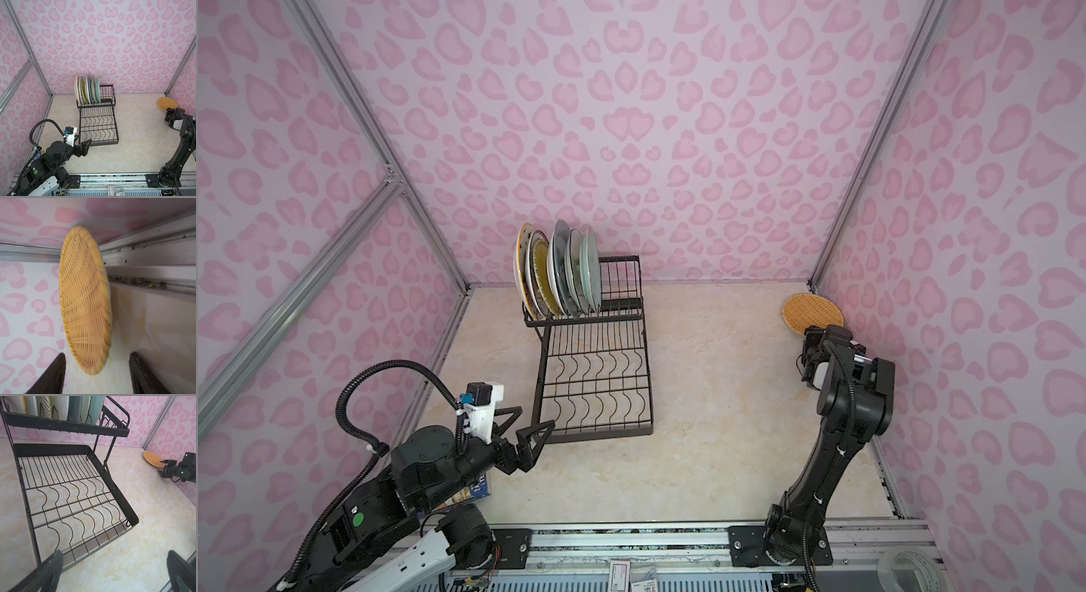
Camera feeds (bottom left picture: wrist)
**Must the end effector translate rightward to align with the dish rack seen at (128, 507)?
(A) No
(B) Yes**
(B) Yes

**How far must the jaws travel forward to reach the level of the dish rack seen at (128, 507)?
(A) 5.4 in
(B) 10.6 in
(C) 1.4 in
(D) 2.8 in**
(B) 10.6 in

